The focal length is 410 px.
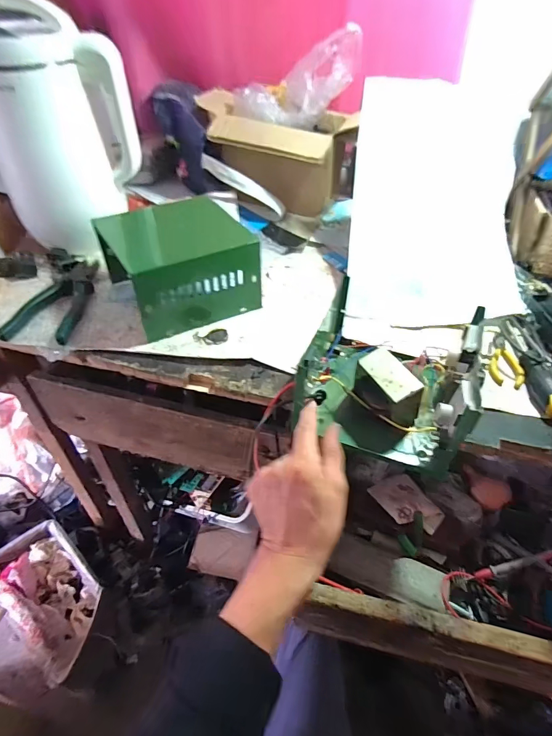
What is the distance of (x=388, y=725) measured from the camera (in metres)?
0.708

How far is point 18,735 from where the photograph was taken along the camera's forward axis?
0.754 meters

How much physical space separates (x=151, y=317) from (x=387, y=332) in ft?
1.021

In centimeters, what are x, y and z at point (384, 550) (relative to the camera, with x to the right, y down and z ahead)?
(13.0, 21.9, 46.3)

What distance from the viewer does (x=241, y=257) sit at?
0.538 metres

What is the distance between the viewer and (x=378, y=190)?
25.54 inches

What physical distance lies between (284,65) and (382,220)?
414mm

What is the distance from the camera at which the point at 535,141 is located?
0.721 m

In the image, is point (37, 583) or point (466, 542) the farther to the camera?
point (37, 583)

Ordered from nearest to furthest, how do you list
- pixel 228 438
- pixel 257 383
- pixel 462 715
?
pixel 257 383 → pixel 228 438 → pixel 462 715

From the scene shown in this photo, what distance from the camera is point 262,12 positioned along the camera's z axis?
0.752 metres

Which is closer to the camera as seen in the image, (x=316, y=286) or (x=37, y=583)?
(x=316, y=286)

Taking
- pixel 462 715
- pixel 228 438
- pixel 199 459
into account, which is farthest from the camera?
pixel 462 715

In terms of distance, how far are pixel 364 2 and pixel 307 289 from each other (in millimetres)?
488

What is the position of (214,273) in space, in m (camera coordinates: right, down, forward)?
(-0.078, -0.117, 0.532)

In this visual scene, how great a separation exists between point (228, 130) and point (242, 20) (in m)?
0.215

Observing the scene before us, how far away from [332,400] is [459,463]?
0.766ft

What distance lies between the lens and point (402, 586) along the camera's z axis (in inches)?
17.46

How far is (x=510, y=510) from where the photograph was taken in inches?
21.60

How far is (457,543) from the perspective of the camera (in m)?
0.501

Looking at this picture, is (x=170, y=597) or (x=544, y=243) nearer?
(x=544, y=243)

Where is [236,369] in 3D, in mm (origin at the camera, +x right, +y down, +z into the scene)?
(-48, 4, 505)

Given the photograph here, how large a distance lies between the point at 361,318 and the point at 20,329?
465 millimetres
